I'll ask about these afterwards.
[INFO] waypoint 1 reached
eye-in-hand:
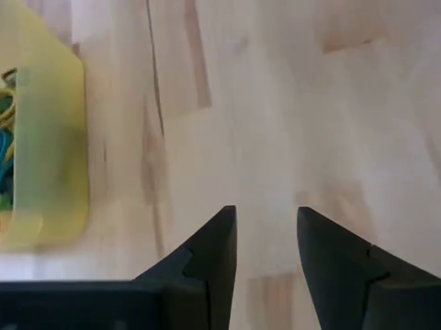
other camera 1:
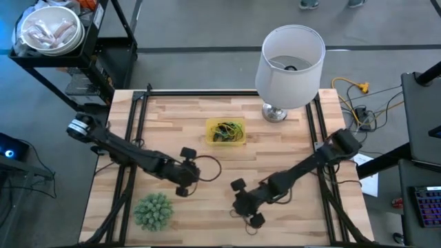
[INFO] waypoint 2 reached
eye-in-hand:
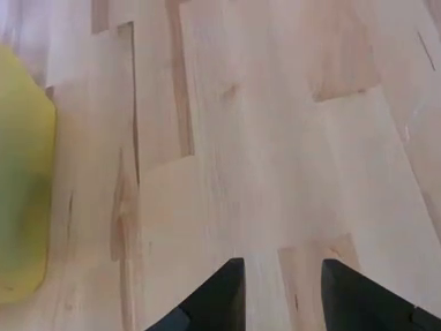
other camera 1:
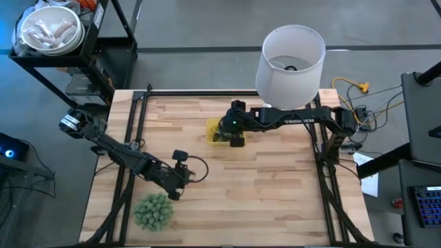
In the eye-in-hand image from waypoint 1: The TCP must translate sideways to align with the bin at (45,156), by 14.7 cm to the left.
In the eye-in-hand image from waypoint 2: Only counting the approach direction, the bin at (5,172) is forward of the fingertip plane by 13.5 cm.
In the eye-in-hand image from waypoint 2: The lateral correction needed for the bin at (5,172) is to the left.
